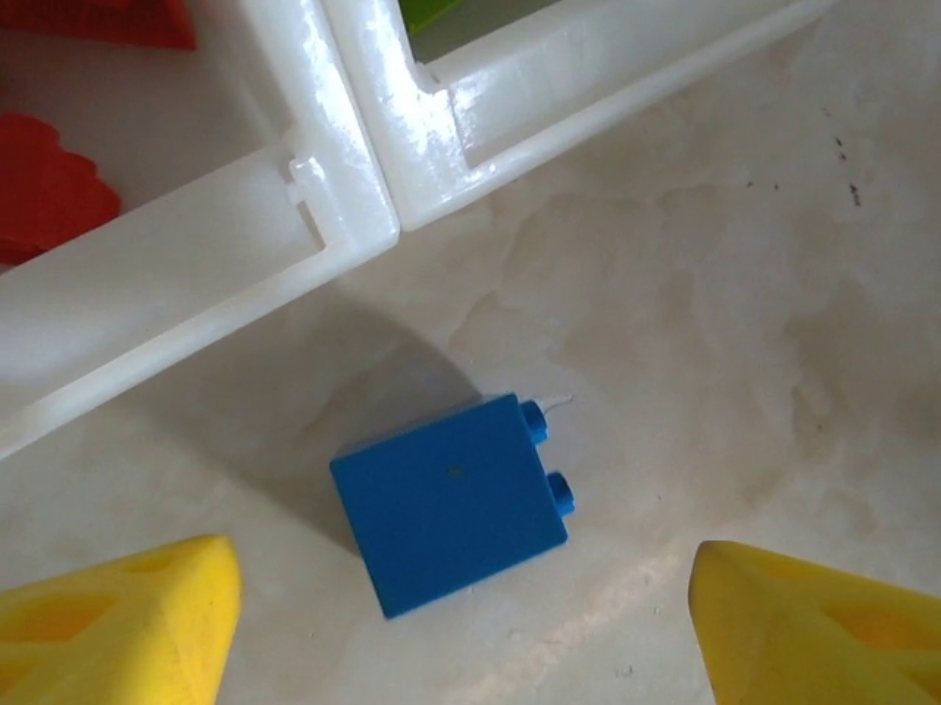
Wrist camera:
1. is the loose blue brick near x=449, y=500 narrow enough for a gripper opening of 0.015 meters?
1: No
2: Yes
1
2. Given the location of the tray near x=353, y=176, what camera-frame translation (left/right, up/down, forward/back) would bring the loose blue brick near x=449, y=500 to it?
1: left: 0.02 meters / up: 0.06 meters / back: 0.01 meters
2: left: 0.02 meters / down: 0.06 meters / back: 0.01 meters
1
